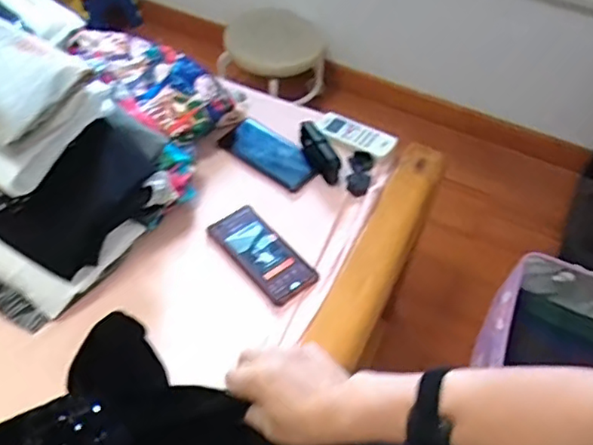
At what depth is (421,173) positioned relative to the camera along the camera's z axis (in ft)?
3.098

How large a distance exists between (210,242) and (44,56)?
1.045 ft

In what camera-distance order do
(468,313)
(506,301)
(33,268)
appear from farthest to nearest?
(468,313) → (506,301) → (33,268)

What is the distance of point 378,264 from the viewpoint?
0.830 metres

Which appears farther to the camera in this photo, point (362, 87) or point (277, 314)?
point (362, 87)

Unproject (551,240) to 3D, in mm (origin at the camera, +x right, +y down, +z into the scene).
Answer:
(670, 49, 1592)

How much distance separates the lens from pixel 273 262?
82.6cm

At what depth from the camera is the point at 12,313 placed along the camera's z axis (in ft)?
2.475

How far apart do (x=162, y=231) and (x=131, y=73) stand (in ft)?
0.950

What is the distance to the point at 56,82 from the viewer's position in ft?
2.222

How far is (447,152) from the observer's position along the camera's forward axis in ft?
5.871

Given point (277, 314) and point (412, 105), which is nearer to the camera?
point (277, 314)

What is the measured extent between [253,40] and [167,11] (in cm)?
48.4

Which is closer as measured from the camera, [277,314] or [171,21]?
[277,314]

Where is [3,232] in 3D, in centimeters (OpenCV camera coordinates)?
(-35.6, 1.2, 73.5)

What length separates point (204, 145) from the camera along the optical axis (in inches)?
38.98

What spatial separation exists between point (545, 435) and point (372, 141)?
63.4cm

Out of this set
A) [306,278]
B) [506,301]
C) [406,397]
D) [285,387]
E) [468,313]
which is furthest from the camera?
[468,313]

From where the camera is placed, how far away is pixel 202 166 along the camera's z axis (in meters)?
0.992

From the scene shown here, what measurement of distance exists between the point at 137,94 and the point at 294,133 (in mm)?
257

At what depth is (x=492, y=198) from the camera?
1.625 m

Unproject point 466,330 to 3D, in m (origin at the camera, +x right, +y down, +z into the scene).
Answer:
(0.394, 0.251, 1.400)

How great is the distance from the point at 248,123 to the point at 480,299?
73.4 cm
